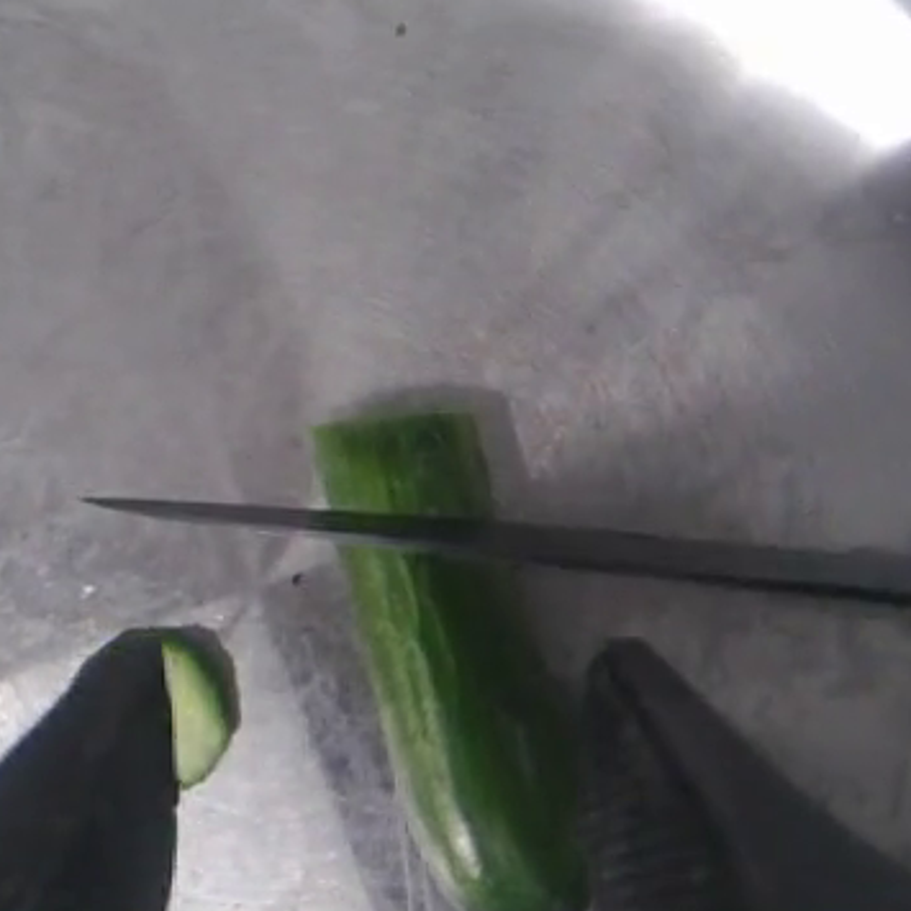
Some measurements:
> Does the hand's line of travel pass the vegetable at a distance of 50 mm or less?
yes
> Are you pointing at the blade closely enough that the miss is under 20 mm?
no
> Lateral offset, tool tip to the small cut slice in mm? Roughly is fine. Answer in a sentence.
With respect to the gripper tips, the lateral displacement of the small cut slice is 25 mm left.
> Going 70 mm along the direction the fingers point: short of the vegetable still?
no
